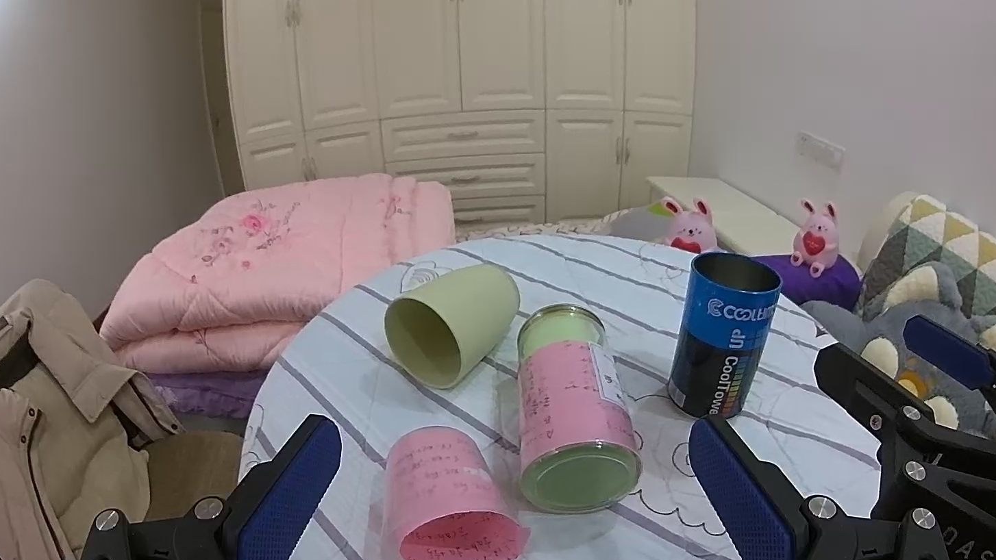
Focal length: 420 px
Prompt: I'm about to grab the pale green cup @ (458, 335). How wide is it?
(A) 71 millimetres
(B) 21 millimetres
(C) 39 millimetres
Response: (A)

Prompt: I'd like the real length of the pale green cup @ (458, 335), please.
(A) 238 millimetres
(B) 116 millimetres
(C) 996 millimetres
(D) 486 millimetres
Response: (B)

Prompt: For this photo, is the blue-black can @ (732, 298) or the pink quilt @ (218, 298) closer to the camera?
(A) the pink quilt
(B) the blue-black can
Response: (B)

